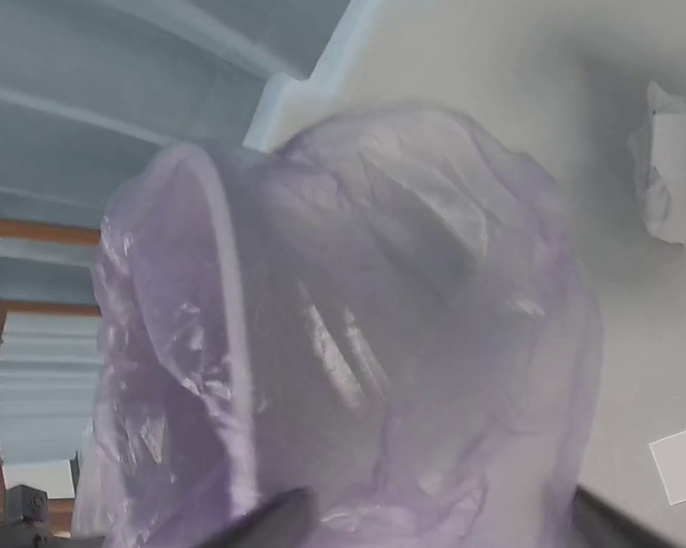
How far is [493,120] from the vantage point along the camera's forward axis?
1.007ft

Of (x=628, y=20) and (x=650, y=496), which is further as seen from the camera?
(x=628, y=20)

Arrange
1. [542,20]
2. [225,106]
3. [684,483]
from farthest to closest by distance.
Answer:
[225,106] > [542,20] > [684,483]

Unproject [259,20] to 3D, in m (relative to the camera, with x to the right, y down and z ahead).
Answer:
(-0.117, -0.314, 0.423)

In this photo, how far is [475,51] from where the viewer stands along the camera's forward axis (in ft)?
1.08

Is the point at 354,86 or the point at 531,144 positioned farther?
the point at 354,86

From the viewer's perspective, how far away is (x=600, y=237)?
229 mm

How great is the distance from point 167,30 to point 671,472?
0.74m

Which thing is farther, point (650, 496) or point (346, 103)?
point (346, 103)

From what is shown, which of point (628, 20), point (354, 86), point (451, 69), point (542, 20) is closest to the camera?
point (628, 20)

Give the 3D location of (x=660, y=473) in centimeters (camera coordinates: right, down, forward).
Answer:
(21.1, 13.6, 16.8)

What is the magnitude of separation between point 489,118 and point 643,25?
6.32 inches

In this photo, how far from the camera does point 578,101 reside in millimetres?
250

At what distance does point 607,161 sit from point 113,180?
2.313 feet

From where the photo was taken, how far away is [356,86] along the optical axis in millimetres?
454

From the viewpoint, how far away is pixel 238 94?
1.859 ft

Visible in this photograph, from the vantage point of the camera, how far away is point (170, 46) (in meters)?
0.48

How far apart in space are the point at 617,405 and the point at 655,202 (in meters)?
0.15

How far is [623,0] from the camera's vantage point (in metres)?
0.22

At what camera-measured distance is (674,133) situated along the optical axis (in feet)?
0.44

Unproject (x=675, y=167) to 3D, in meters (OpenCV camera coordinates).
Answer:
(0.166, -0.061, 0.138)

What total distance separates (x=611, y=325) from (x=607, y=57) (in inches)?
8.82

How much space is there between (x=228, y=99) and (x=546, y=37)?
1.519 ft
